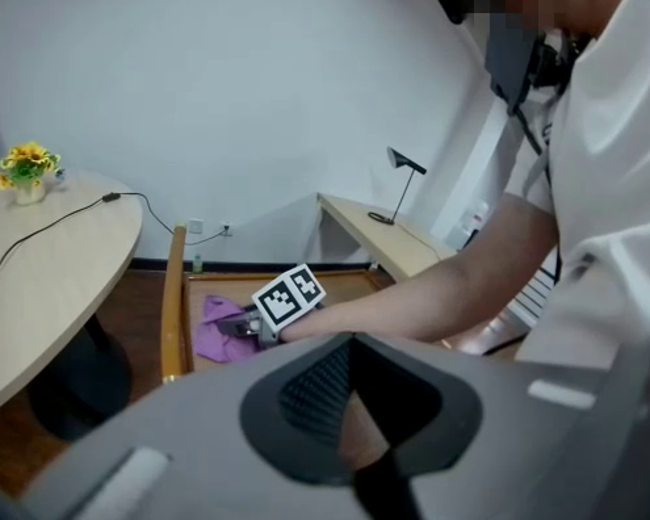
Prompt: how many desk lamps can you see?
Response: There is one desk lamp.

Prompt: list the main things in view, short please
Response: flowers in a vase, round table, cable, desk lamp, desk, purple cloth, marker cube, person's arm, wall sockets

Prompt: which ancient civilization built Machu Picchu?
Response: the Inca

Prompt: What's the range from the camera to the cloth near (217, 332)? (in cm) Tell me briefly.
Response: About 34.4 cm from the camera.

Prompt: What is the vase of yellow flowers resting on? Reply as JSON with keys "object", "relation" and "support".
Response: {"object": "vase of yellow flowers", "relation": "on", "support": "round table"}

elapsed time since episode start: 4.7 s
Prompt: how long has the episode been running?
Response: 4.7 s

